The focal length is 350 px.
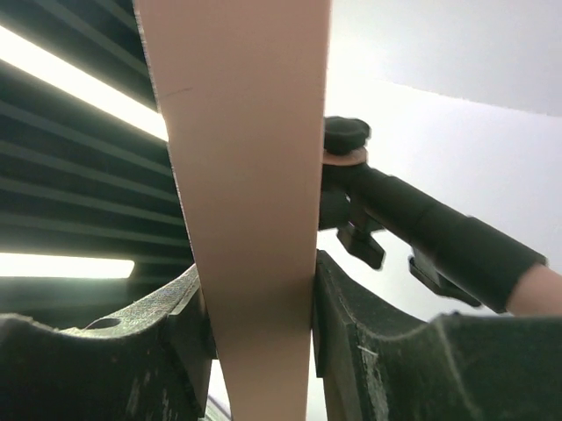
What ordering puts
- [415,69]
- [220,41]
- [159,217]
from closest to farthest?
1. [220,41]
2. [415,69]
3. [159,217]

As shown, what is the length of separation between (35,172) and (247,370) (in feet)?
5.51

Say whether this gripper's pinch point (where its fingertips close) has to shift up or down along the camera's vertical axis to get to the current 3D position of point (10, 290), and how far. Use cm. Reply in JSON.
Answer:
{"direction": "down", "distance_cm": 32.8}

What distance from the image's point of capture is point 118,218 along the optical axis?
187.0 cm

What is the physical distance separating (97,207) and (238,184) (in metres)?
1.88

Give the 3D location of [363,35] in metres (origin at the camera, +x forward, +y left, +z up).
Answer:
(0.727, -0.171, 0.378)

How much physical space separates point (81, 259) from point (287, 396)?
1.92 meters

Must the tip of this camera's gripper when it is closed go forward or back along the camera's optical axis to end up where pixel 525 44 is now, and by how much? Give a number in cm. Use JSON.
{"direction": "forward", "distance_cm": 41.2}

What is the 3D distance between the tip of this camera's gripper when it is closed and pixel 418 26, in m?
0.65

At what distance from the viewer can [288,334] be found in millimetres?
117

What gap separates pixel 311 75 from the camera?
68 millimetres

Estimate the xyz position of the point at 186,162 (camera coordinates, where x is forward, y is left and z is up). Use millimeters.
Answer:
(75, 21, 11)

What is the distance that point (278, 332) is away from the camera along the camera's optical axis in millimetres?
116

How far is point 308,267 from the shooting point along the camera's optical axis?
3.97 inches

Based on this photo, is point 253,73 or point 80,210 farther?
point 80,210

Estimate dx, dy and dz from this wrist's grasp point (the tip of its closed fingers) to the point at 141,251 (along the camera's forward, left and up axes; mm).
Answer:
(1964, 868, -216)

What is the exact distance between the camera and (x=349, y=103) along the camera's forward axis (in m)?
0.93

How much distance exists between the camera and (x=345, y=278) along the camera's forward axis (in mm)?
105

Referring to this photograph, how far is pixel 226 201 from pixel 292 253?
0.03m

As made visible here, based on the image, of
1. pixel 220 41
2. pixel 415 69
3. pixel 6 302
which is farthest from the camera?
pixel 6 302

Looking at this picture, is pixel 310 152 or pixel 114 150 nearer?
pixel 310 152

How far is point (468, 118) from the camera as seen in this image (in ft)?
2.60

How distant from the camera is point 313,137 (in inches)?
2.99

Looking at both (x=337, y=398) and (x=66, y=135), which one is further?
(x=66, y=135)

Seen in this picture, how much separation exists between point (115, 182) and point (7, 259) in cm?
56.5

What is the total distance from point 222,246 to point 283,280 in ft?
0.07

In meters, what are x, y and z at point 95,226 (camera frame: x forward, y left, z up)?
(1.755, 0.968, -0.070)
